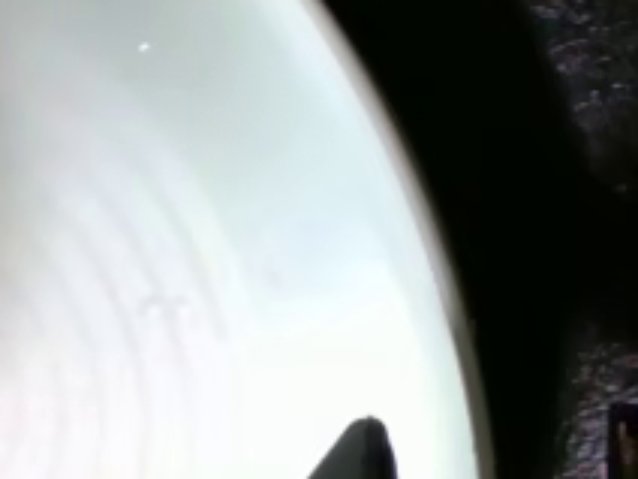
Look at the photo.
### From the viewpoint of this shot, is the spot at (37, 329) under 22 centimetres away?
yes

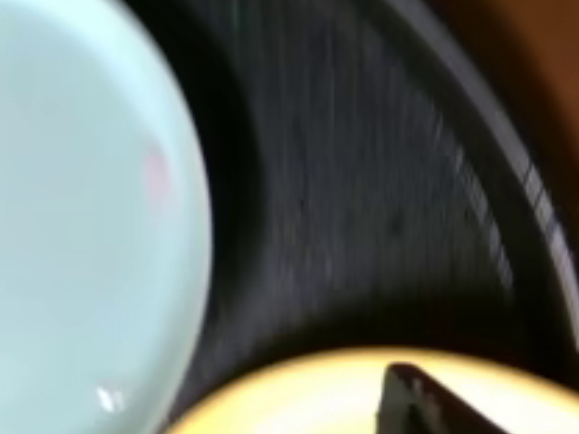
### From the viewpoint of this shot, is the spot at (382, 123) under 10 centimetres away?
no

